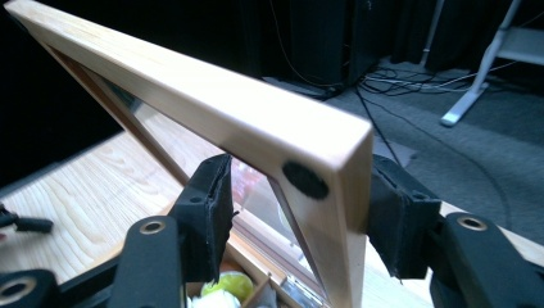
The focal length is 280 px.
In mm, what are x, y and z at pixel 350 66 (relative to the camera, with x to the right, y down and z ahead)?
(457, -505, 1603)

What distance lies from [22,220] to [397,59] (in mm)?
2132

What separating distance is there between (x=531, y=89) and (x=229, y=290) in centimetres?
204.6

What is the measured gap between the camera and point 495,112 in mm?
1487

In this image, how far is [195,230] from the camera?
0.071m

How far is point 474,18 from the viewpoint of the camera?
5.193 feet

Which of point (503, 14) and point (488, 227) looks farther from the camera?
point (503, 14)

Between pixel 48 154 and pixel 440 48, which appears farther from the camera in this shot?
pixel 440 48

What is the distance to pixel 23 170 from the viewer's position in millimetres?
1119

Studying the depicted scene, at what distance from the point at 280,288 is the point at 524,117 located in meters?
1.792

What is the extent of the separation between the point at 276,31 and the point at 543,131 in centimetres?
141.9

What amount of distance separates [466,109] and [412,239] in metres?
1.764

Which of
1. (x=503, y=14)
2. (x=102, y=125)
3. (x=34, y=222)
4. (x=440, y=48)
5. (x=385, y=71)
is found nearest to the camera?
(x=34, y=222)

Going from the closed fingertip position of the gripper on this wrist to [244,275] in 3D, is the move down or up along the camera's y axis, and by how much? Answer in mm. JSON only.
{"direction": "down", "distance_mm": 117}

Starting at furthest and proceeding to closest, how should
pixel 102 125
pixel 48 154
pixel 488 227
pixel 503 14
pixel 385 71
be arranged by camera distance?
pixel 385 71, pixel 503 14, pixel 102 125, pixel 48 154, pixel 488 227

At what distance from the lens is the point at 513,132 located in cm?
136.3

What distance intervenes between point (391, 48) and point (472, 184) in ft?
3.831

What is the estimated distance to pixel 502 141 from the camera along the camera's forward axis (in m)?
1.328

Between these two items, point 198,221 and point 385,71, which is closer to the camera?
point 198,221

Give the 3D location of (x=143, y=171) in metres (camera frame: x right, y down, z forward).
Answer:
(-0.223, 0.030, 0.483)

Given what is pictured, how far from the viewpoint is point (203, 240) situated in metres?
0.072

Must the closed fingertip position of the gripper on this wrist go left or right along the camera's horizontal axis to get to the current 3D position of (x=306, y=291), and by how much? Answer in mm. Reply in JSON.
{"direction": "right", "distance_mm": 21}

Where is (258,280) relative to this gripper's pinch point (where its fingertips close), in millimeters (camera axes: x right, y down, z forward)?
(-22, 118, 162)

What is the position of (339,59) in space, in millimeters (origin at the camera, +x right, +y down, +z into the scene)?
(371, -516, 1526)

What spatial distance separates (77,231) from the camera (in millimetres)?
401

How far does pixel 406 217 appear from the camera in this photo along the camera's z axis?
0.069m

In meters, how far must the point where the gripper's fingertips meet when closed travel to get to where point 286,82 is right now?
1.680
